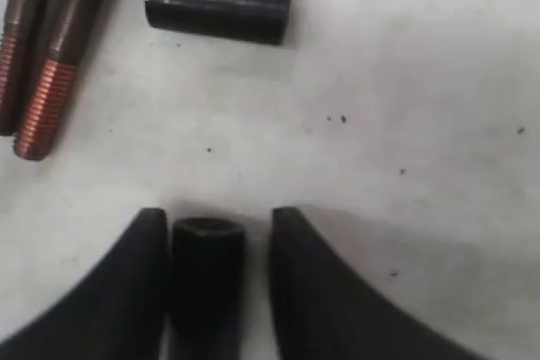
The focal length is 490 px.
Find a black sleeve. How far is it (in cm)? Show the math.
Position in the image: (206, 281)
Endpoints: (169, 292), (243, 295)
Size in pixels = √((243 - 169)² + (295 - 292)²) = 74 px
True size ≈ 1.7 cm
Depth = focal length · true size / size in pixels = 490 · 1.7 / 74 = 11.3 cm
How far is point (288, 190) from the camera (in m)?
0.127
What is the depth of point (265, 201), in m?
0.128
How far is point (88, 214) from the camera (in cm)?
13.4
